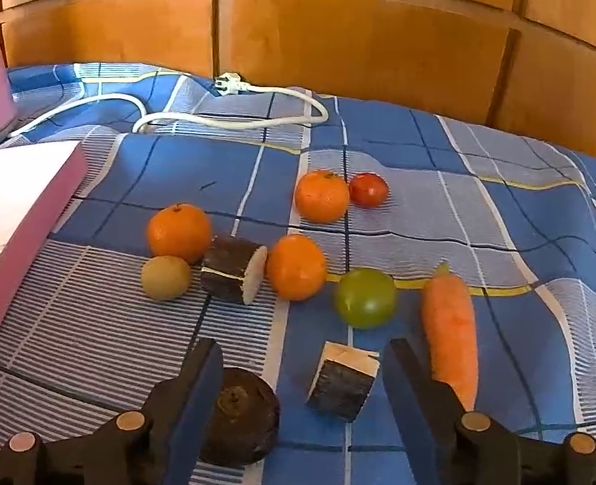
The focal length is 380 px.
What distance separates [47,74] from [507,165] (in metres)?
0.624

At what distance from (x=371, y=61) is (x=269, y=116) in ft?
0.576

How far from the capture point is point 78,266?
8.47 inches

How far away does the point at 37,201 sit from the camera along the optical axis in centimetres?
21.1

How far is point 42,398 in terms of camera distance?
0.142 metres

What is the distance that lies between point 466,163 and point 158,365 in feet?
1.128

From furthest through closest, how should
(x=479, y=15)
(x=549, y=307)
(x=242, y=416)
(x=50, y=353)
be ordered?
(x=479, y=15) > (x=549, y=307) > (x=50, y=353) > (x=242, y=416)

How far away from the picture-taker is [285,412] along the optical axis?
0.158m

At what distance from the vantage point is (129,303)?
200mm

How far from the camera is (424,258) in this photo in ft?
0.827

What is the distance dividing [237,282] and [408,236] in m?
0.138

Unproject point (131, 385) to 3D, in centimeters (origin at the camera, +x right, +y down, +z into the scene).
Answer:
(-7.8, 6.7, 15.9)

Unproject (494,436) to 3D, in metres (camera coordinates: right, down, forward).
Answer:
(0.042, 0.041, 0.066)

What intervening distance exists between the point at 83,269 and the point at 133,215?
61mm

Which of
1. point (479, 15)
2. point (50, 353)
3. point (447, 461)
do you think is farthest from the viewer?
point (479, 15)

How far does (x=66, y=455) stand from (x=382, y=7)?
0.505 meters

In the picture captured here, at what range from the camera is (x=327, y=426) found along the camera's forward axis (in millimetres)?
153

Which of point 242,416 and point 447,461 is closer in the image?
point 447,461

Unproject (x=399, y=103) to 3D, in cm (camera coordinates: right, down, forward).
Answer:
(13.8, -18.9, 48.3)

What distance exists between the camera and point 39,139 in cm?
35.6

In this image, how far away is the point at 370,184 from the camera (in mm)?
284

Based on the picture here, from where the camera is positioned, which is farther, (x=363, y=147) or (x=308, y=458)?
(x=363, y=147)
